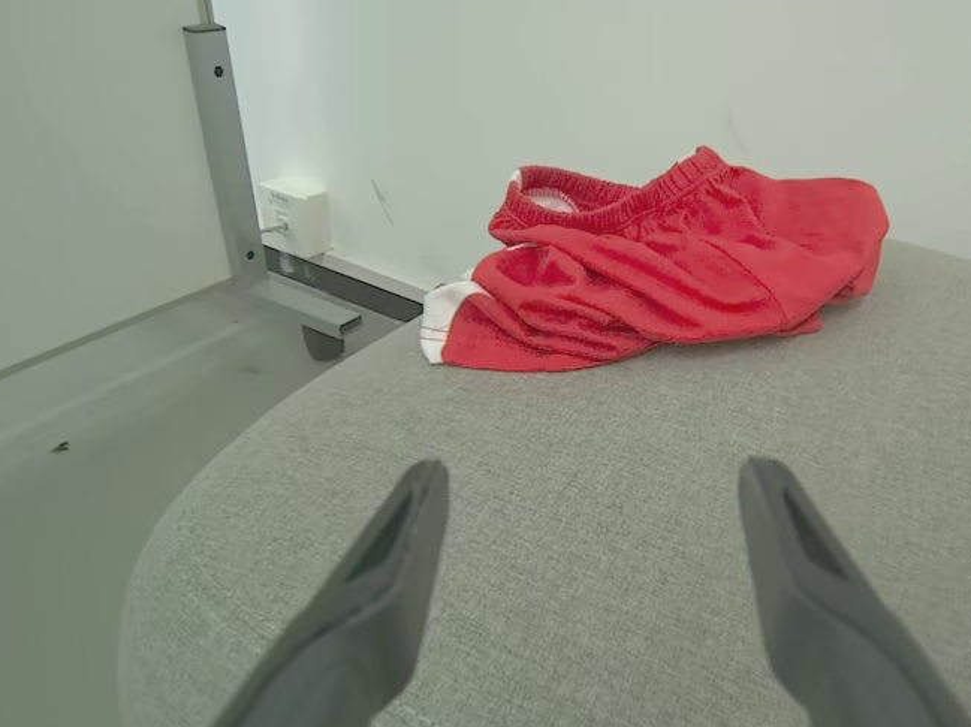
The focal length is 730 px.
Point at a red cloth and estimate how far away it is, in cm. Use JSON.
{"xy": [708, 256], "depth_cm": 37.7}
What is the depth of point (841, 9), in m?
0.635
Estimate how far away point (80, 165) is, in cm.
74.5
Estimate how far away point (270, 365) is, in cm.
96.1
